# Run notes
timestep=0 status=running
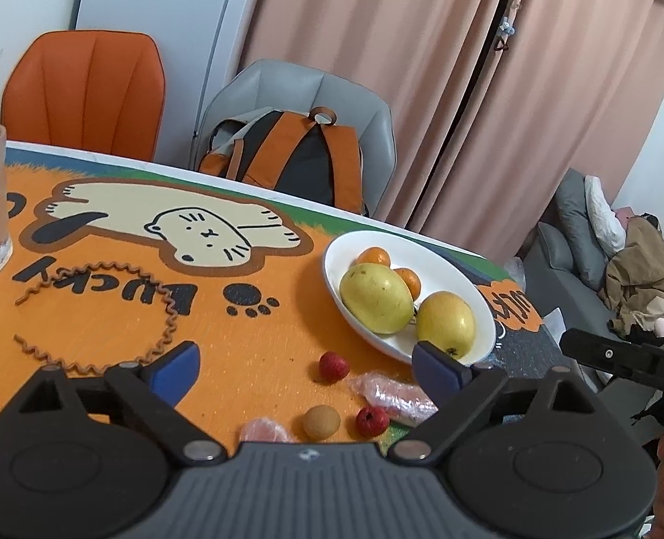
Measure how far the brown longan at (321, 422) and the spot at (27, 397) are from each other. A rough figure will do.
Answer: 0.20 metres
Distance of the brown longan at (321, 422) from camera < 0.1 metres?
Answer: no
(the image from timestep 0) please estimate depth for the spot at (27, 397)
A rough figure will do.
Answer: 0.06 metres
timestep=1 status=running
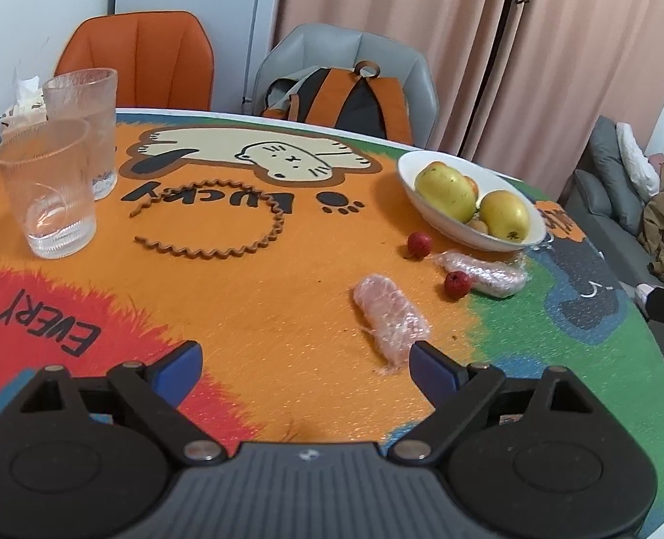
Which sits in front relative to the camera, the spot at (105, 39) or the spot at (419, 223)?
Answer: the spot at (419, 223)
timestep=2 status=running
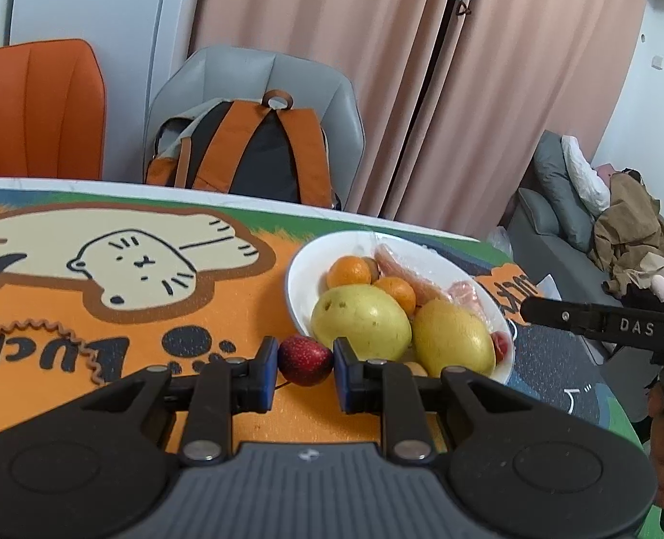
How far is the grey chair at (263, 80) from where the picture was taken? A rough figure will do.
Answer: 0.73 metres
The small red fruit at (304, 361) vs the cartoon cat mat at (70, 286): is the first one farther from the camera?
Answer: no
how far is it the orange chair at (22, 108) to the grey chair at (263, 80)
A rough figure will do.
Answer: 0.65 metres
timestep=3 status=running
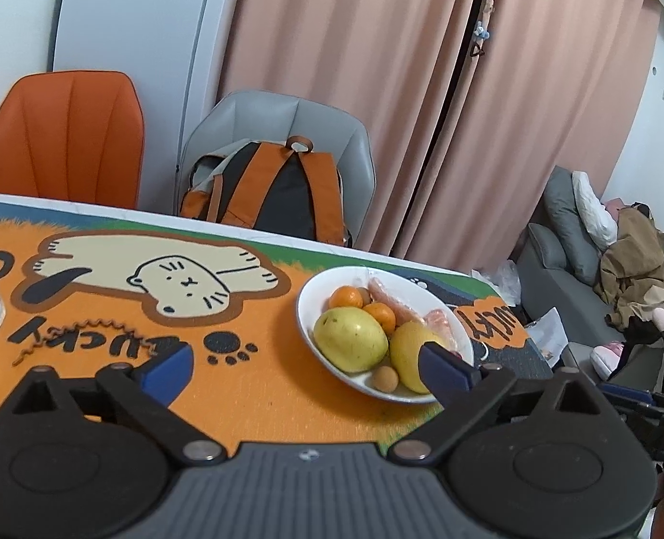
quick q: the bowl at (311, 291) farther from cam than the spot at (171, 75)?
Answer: no
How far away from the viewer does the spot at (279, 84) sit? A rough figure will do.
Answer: 1.36 metres
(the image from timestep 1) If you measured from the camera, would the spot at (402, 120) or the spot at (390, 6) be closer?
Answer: the spot at (402, 120)
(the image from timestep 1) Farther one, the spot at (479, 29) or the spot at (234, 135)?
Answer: the spot at (479, 29)
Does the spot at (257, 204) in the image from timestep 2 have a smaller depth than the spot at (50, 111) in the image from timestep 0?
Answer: yes
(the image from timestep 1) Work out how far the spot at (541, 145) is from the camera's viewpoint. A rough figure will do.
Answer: 1.67 metres
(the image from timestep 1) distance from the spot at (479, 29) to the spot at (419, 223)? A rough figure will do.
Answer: 1.48 metres
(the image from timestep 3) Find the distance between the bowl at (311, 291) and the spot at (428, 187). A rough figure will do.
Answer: 1.45 metres
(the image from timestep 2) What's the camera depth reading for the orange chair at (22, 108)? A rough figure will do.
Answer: 0.58 metres
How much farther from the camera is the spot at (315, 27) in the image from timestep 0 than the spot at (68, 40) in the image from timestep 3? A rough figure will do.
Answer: 0.55 metres
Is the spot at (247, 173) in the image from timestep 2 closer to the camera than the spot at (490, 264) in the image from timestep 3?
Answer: yes
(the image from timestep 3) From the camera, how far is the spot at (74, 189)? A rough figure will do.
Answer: 0.82 metres
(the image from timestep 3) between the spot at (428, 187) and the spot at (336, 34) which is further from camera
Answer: the spot at (428, 187)
